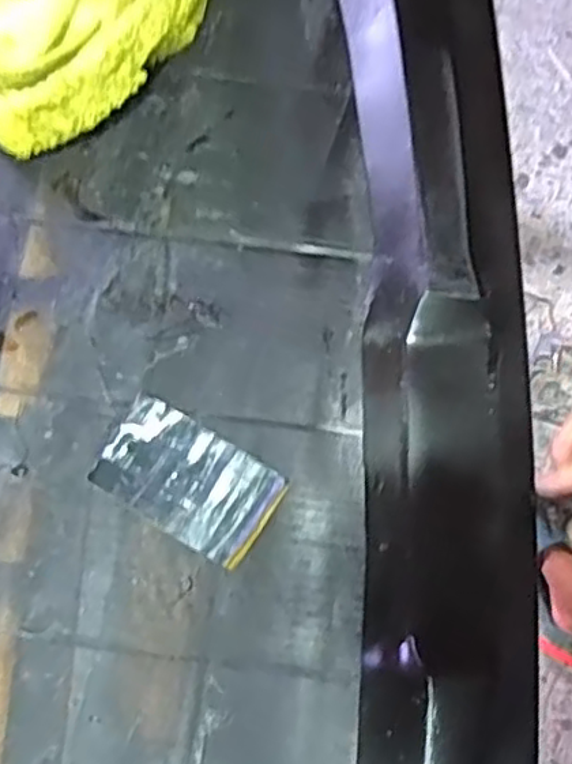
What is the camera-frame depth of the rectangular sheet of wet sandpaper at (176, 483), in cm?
52.6
